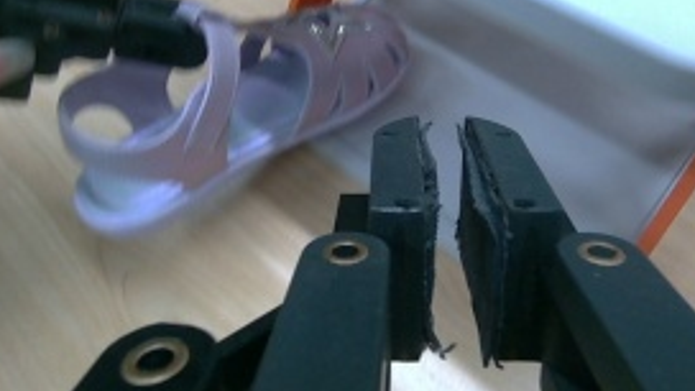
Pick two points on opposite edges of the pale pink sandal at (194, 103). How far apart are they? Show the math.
Physical span: about 15.1 cm
Endpoints: (84, 166), (365, 8)
Apparent span = sqrt((365 - 84)^2 + (166 - 8)^2) = 322 px
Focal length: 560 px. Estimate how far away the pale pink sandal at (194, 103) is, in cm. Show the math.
Distance from the camera = focal length * physical span / apparent span = 560 * 15.1 / 322 = 26.3 cm
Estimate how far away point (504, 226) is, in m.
0.074
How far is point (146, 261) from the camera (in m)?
0.283
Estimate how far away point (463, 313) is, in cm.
25.6
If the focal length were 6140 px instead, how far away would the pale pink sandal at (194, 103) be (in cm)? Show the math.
Distance from the camera = focal length * physical span / apparent span = 6140 * 15.1 / 322 = 287.9 cm
